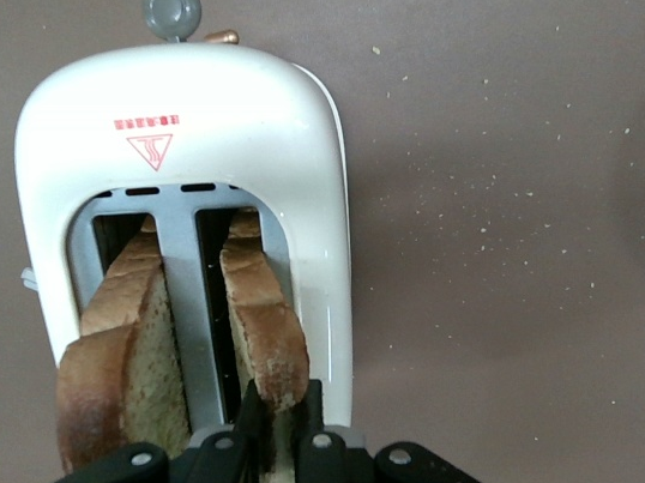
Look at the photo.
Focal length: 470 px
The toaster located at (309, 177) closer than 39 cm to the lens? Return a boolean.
True
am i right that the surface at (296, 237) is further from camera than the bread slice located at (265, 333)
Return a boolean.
True
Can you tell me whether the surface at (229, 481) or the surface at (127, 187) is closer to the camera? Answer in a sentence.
Between the surface at (127, 187) and the surface at (229, 481), the nearer to the camera turns out to be the surface at (229, 481).
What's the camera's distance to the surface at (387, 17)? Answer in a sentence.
Looking through the camera, the surface at (387, 17) is about 30.2 cm away.
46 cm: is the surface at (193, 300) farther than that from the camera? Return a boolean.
False
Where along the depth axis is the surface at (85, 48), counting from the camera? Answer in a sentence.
From where the picture was taken, the surface at (85, 48) is about 31.1 cm away.
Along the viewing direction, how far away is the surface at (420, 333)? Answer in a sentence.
The estimated depth of the surface at (420, 333) from the camera is 36.9 cm.
